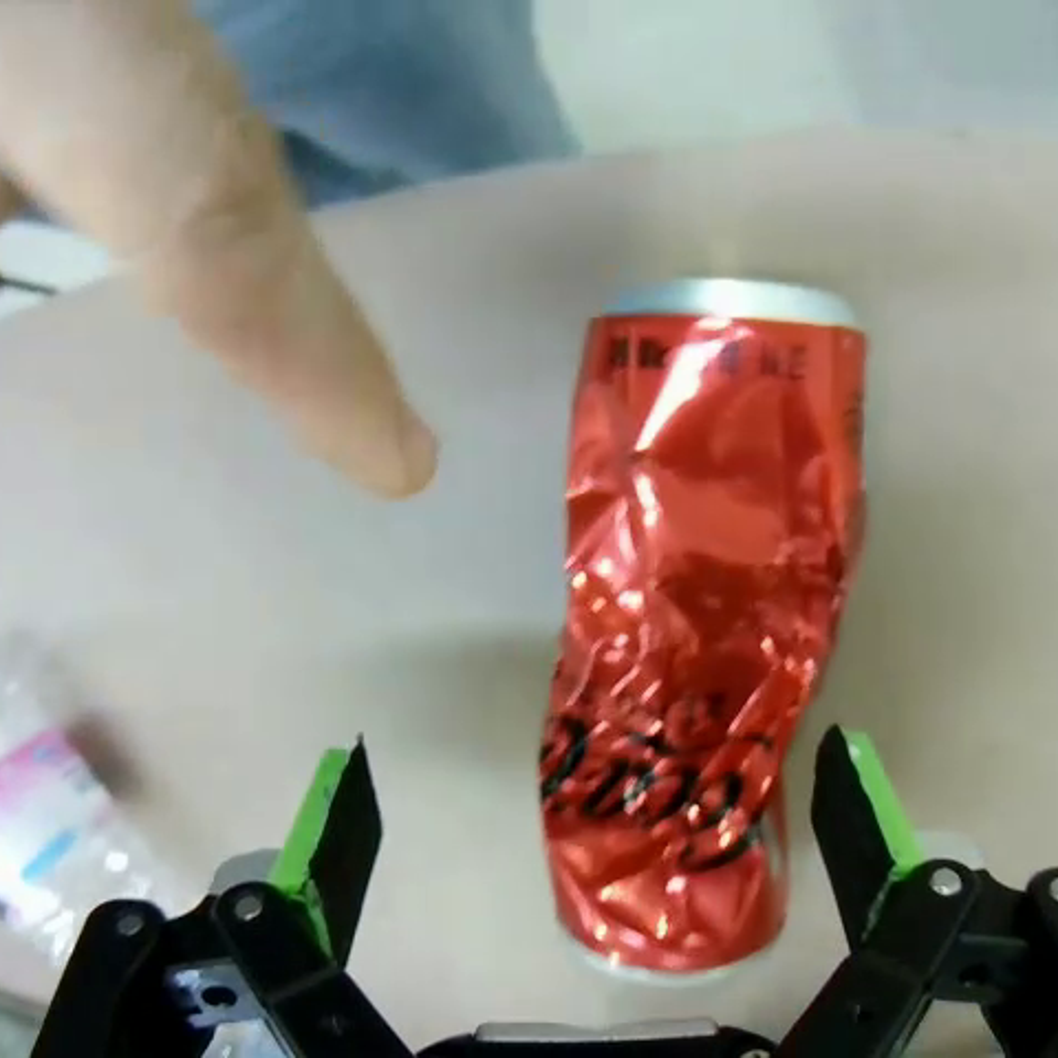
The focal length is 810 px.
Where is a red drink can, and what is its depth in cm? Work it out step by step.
Location: (708, 640)
Endpoints: (565, 613), (831, 639)
Size in the image = √((831 - 565)² + (639 - 613)²) = 267 px
True size ≈ 4.7 cm
Depth = focal length · true size / size in the image = 810 · 4.7 / 267 = 14.3 cm
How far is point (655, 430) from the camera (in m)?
0.13
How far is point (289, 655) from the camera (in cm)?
20.2
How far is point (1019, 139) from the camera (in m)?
0.14
